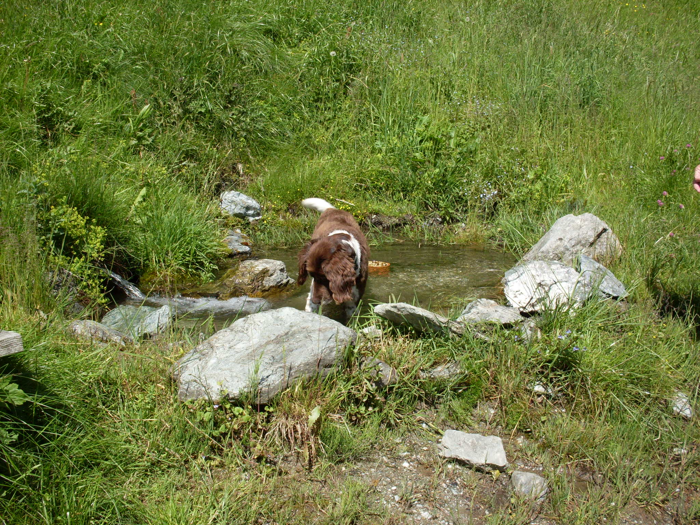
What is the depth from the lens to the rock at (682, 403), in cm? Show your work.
Edge pixels: (678, 392), (688, 418)
Real size across the line of sight ≈ 9.7 cm
Size in pixels = √((688 − 678)² + (418 − 392)²) = 28 px
Focal length ≈ 770 px
Depth = focal length × real size / size in pixels = 770 × 9.7 / 28 = 266.7 cm
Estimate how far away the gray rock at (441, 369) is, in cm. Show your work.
Edge pixels: (421, 377), (462, 368)
Real size across the line of sight ≈ 16.2 cm
Size in pixels = √((462 − 421)² + (377 − 368)²) = 42 px
Depth = focal length × real size / size in pixels = 770 × 16.2 / 42 = 297.0 cm
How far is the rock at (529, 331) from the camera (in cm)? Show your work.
Edge pixels: (529, 318), (529, 342)
Real size across the line of sight ≈ 10.1 cm
Size in pixels = 342 − 318 = 24 px
Depth = focal length × real size / size in pixels = 770 × 10.1 / 24 = 324.0 cm
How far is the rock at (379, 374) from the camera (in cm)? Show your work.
Edge pixels: (361, 359), (396, 382)
Real size across the line of sight ≈ 15.1 cm
Size in pixels = √((396 − 361)² + (382 − 359)²) = 42 px
Depth = focal length × real size / size in pixels = 770 × 15.1 / 42 = 276.8 cm
